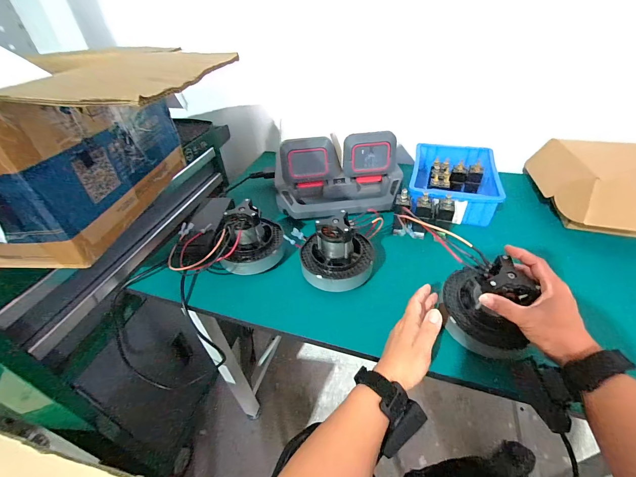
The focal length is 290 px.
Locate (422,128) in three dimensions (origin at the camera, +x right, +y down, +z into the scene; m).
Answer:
(0.370, -0.391, 1.035)

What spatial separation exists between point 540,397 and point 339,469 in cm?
24.3

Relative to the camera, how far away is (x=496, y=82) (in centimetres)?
91.8

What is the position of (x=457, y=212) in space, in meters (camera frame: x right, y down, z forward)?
(0.293, -0.054, 0.612)

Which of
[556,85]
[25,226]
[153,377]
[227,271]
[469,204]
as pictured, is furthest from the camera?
[556,85]

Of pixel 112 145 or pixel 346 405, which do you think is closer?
pixel 346 405

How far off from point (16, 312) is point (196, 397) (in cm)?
59.9

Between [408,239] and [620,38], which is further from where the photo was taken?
[620,38]

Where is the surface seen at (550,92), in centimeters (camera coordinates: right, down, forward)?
(68.8, -43.3, 86.5)

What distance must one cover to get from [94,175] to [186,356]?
23.80 inches

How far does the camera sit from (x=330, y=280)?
473 mm

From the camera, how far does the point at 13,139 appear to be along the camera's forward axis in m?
0.29

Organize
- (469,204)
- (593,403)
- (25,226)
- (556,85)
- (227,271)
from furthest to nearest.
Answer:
(556,85) → (469,204) → (227,271) → (25,226) → (593,403)

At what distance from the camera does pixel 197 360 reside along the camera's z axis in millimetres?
855

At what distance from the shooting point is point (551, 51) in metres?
0.83

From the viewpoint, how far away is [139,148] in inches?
18.20

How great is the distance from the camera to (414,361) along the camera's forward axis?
0.34m

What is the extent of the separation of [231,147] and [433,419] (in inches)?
46.41

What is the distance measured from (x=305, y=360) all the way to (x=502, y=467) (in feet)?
2.19

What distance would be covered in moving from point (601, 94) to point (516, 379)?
91.7 cm

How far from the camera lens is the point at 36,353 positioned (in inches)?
17.63

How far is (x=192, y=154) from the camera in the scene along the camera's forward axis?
756 mm

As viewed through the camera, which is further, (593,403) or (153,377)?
(153,377)
